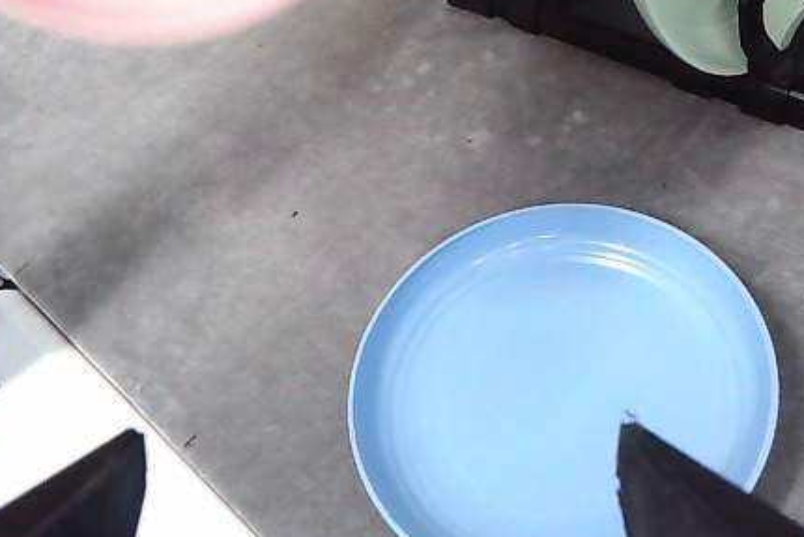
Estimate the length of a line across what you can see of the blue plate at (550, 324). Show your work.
Physical span ≈ 19.8 cm
Edge pixels: (396, 533), (719, 260)
Span in the image = √((719 - 396)² + (533 - 260)²) = 423 px
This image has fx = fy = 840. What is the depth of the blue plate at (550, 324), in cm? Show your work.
Depth = focal length × physical span / span in the image = 840 × 19.8 / 423 = 39.3 cm
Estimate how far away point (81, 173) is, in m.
0.646
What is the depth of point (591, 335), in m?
0.423
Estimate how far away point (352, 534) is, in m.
0.415
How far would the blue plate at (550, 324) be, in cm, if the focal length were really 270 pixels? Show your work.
Depth = focal length × physical span / span in the image = 270 × 19.8 / 423 = 12.6 cm
